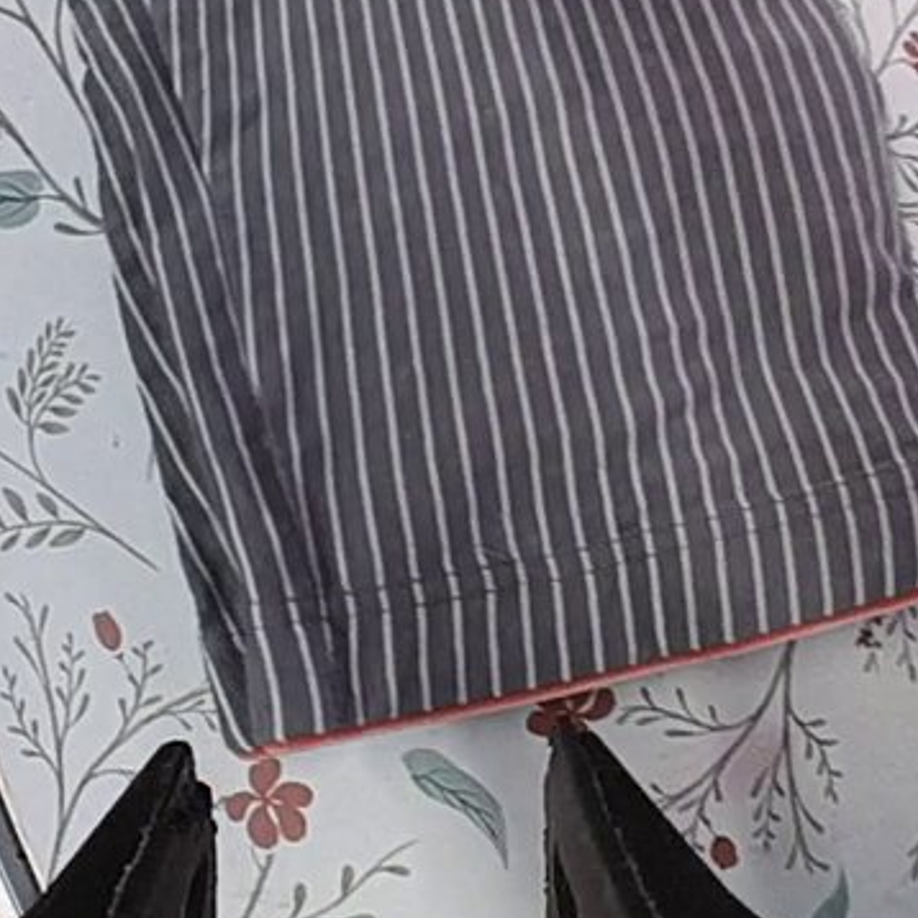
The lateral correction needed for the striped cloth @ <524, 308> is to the right.
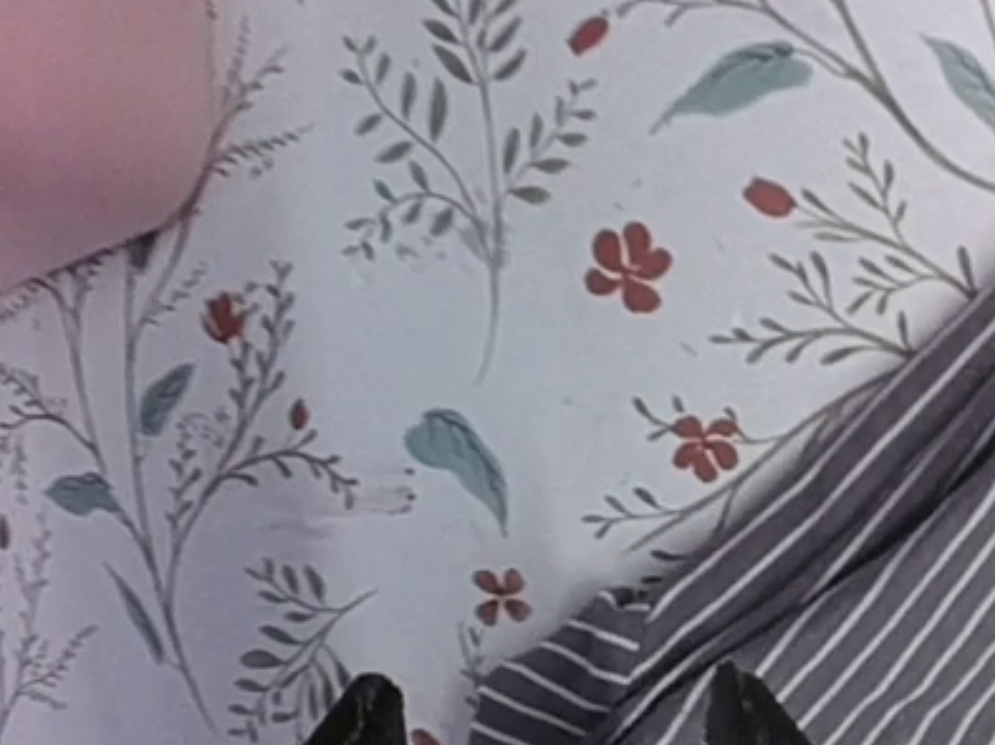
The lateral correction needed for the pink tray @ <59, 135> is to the left.
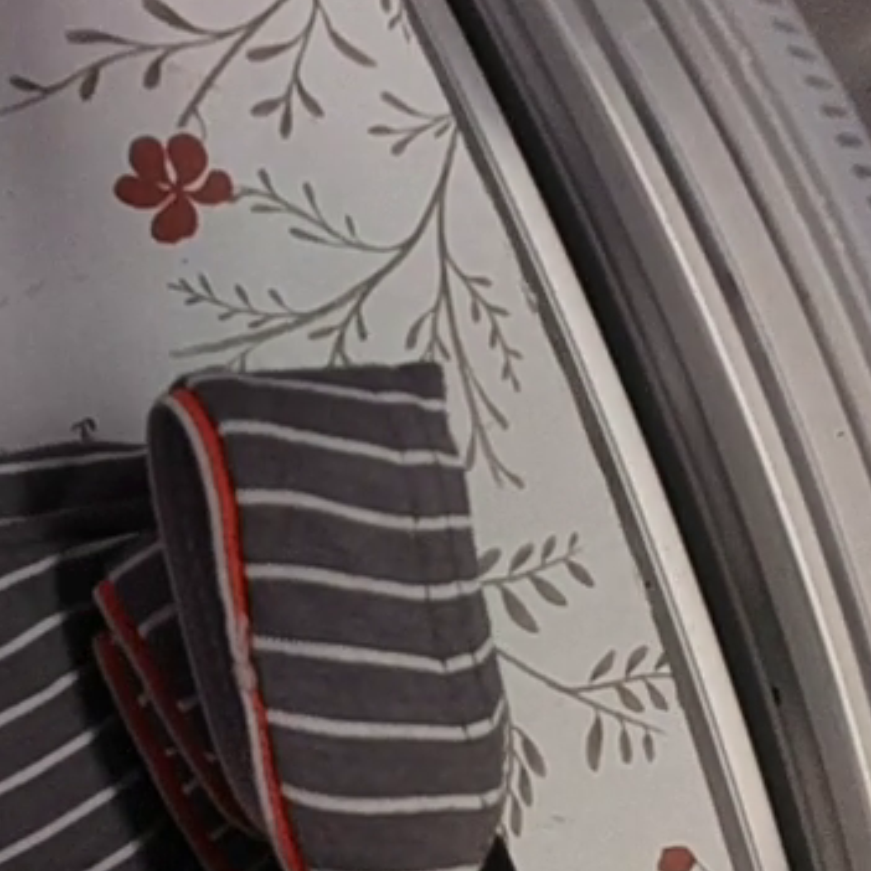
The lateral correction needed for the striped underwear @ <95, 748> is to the left.
